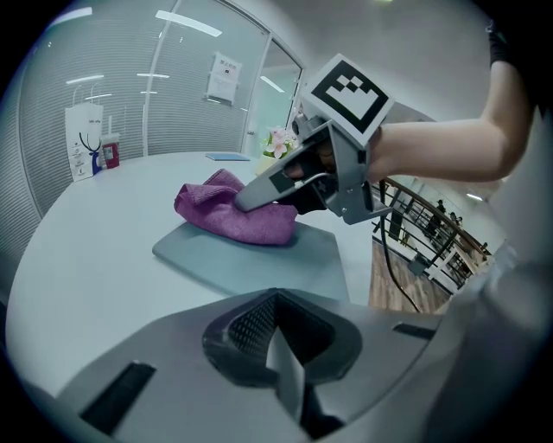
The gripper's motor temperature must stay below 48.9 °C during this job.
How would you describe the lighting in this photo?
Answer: The room is brightly and fairly evenly lit, with a cool, pale tone.
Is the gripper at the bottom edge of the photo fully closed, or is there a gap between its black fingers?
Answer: It is at least partly open, with a gap visible between its black fingers.
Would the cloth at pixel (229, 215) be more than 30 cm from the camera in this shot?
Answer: No.
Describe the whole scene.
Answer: A wide fisheye view shows a white table with a purple cloth on a grey-blue mat, and a device with a black-and-white marker, at the end of a person's arm, reaching to the cloth. Flowers and a few small items stand toward the back of the table, in front of a glass partition with blinds. Another gripper fills the bottom of the view, and a wooden floor shows at the right.
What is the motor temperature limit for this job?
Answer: 48.9 °C
